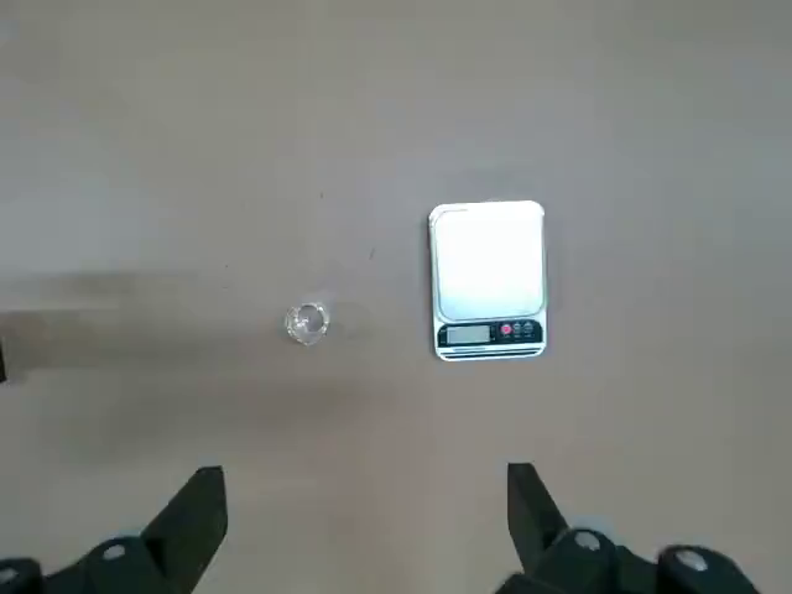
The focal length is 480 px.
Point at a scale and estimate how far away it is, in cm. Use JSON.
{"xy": [488, 244], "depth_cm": 60.3}
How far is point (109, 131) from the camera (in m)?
0.612
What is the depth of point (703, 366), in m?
0.651
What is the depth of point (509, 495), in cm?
19.1
